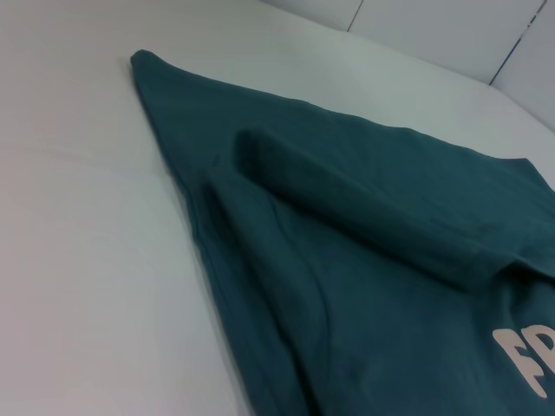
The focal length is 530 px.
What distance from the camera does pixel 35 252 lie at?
245 millimetres

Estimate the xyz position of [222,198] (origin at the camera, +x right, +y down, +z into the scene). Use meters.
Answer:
(-0.031, -0.009, 0.333)

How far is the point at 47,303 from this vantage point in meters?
0.225

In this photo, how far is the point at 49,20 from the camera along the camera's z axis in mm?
465

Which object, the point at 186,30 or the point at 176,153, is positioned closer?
the point at 176,153

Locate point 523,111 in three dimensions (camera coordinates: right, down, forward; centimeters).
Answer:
(49.4, -19.8, 104.9)

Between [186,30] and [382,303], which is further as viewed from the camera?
[186,30]

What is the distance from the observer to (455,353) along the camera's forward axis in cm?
31.0

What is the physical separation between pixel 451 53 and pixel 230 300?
3.164 feet

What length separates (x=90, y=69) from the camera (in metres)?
0.420

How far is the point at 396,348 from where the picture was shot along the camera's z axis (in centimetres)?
28.9

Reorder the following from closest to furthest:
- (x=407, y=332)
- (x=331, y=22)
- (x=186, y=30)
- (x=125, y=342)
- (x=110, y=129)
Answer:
(x=125, y=342) → (x=407, y=332) → (x=110, y=129) → (x=186, y=30) → (x=331, y=22)

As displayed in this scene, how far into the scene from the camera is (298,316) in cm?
27.2

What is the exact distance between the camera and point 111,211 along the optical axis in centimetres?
29.0

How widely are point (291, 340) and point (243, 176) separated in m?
0.145

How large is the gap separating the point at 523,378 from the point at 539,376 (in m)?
0.017

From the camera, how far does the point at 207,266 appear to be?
28.2 centimetres

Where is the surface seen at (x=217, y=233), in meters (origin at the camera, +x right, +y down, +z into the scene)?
(-0.032, 0.013, 0.307)

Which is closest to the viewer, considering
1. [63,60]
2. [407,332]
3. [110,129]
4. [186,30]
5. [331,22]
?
[407,332]

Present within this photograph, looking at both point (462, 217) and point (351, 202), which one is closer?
point (351, 202)

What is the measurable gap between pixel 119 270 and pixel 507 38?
1.078 meters

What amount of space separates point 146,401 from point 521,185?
21.83 inches

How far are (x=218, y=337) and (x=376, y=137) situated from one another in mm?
368
